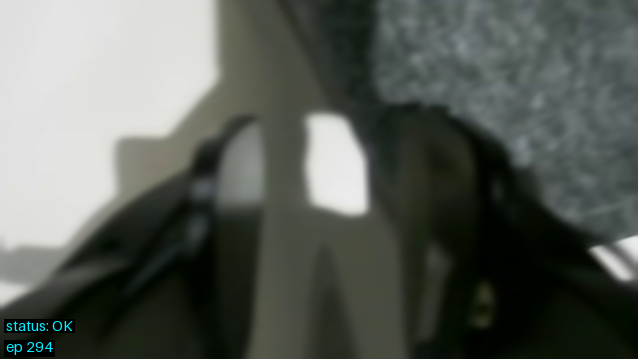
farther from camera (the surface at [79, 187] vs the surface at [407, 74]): the surface at [79, 187]
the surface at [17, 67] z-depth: 17.2 centimeters
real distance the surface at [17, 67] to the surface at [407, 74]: 11.1 centimeters
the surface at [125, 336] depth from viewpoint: 7.7 centimeters
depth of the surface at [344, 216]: 15.4 centimeters
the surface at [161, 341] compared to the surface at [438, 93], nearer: the surface at [161, 341]
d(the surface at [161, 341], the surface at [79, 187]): 10.0 centimeters
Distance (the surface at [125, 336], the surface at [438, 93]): 8.9 centimeters
